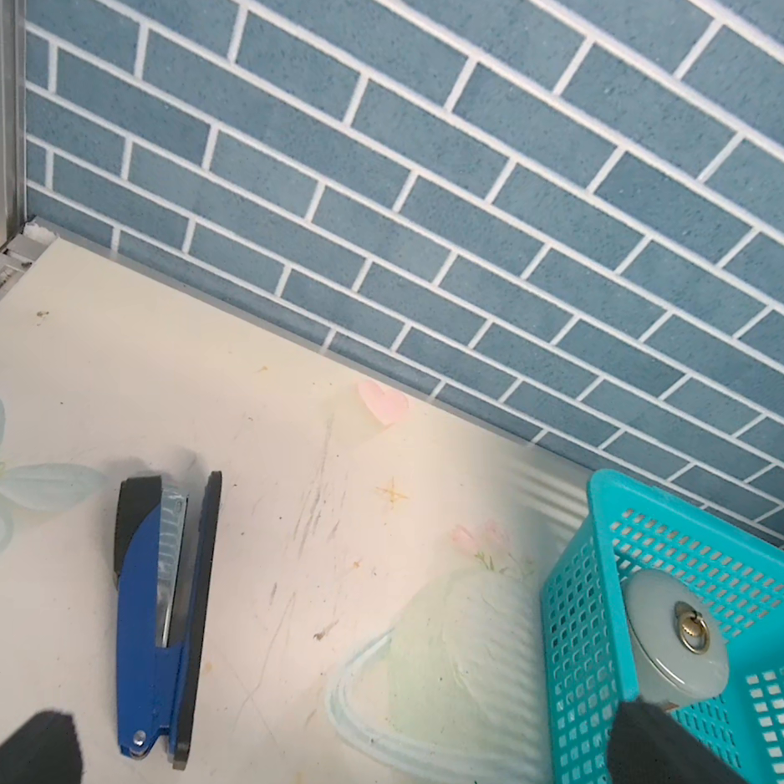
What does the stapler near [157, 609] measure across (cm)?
4.8cm
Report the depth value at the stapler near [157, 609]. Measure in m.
0.311m
